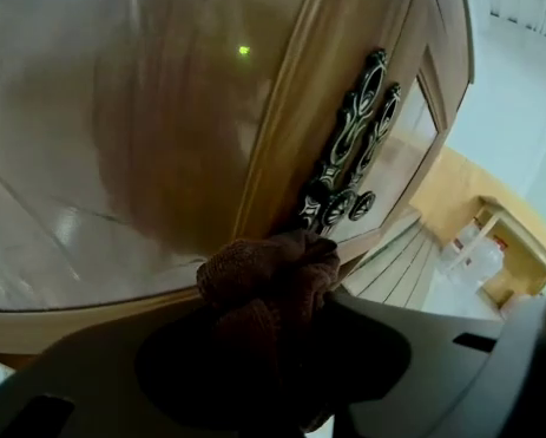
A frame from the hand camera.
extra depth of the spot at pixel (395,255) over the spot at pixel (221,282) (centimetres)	81.2
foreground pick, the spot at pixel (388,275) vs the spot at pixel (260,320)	spot at pixel (260,320)
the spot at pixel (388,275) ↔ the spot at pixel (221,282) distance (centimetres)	89.5
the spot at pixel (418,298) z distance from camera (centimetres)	69.3
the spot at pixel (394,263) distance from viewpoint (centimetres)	82.7
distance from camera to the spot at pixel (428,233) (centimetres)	147.1
